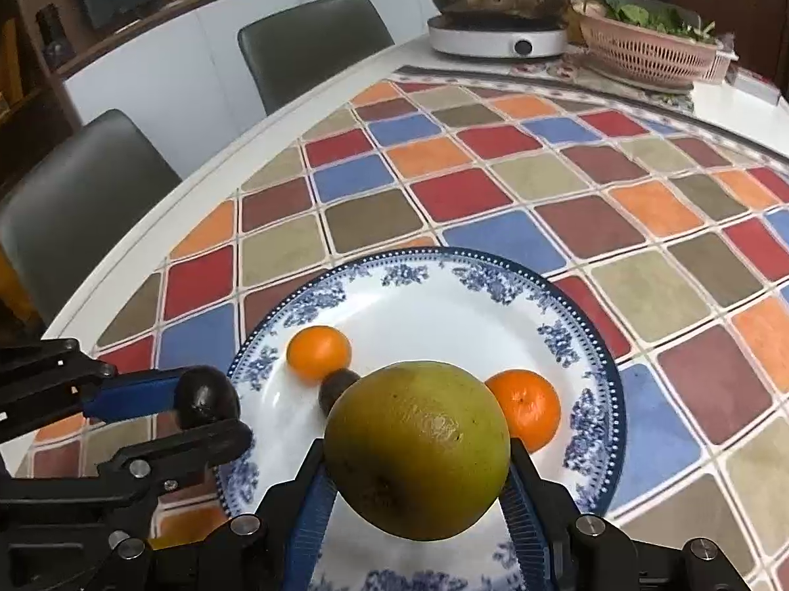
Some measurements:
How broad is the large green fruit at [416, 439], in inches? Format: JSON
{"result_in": 1.9}
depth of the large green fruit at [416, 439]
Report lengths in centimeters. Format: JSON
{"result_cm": 9.0}
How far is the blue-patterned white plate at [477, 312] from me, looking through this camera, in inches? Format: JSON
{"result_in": 9.1}
